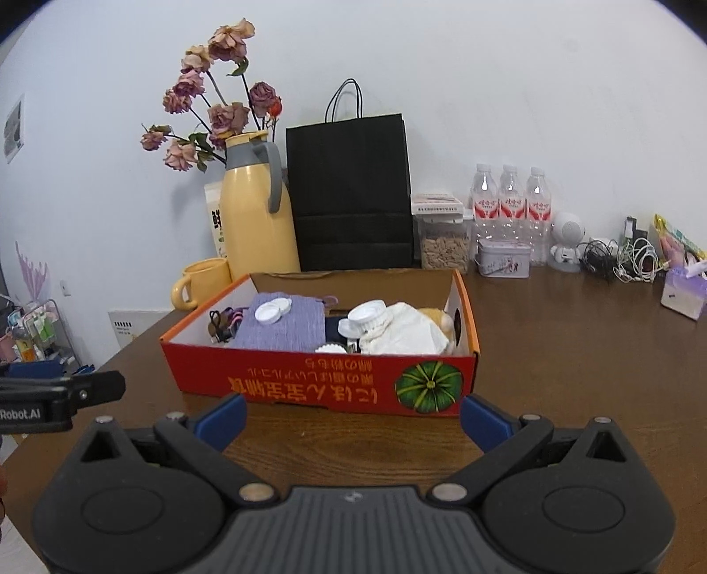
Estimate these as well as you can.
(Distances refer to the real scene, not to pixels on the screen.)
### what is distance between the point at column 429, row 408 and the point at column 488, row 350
It's about 14.8 cm.

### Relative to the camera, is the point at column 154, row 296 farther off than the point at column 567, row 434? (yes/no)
yes

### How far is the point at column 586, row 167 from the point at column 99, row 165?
Roughly 151.8 cm in a straight line.

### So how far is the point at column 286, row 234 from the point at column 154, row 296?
Straight line: 72.9 cm.

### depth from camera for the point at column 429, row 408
The depth is 28.4 cm.

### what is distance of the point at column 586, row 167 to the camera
57.3 cm, roughly.

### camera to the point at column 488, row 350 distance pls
That's 38.6 cm.

